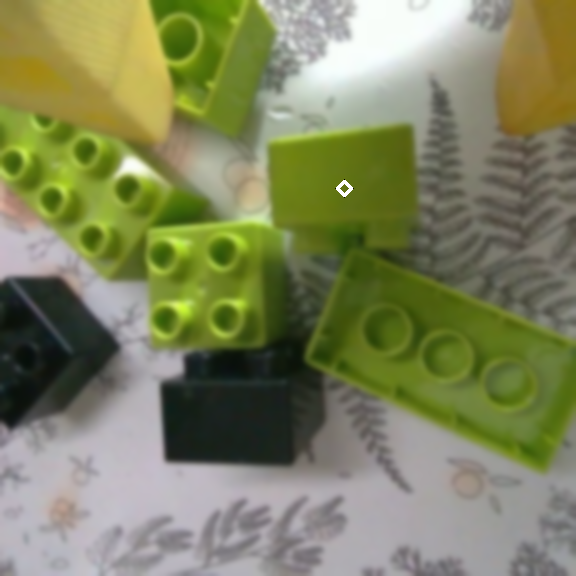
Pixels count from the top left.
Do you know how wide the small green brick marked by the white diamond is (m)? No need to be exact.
0.03 m

